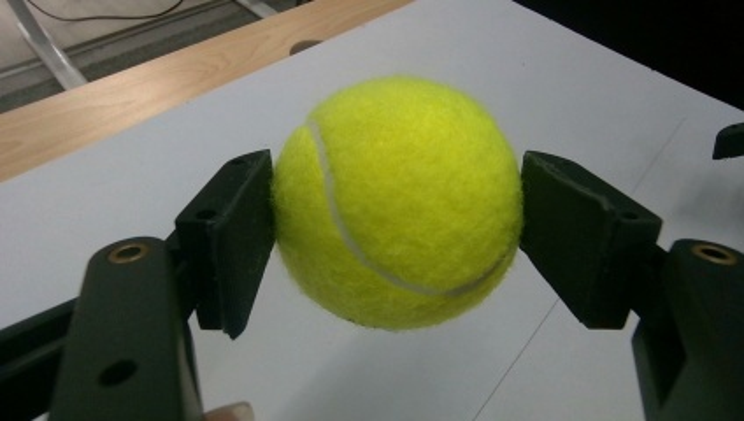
Set the gripper width for the yellow tennis ball: how wide is it?
A: 6.7 cm
B: 3.1 cm
C: 0.7 cm
D: 1.5 cm
A: 6.7 cm
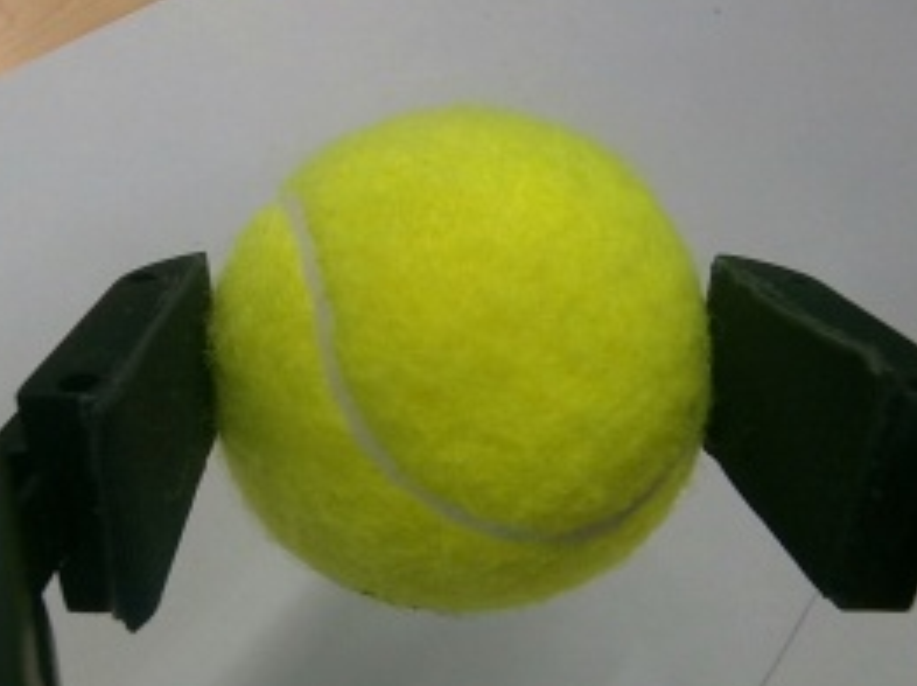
Set the gripper width for the tennis ball: how wide is it?
A: 2.2 cm
B: 4.7 cm
C: 6.8 cm
D: 3.2 cm
C: 6.8 cm
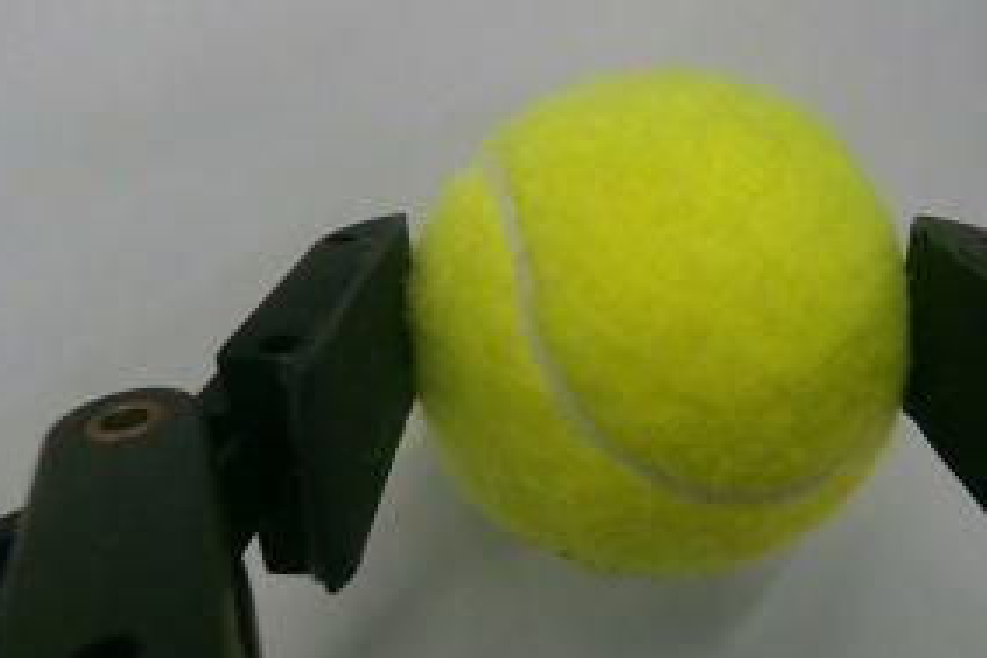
Set the gripper width for the ball: how wide is it?
A: 4.2 cm
B: 6.6 cm
C: 1.7 cm
D: 2.7 cm
B: 6.6 cm
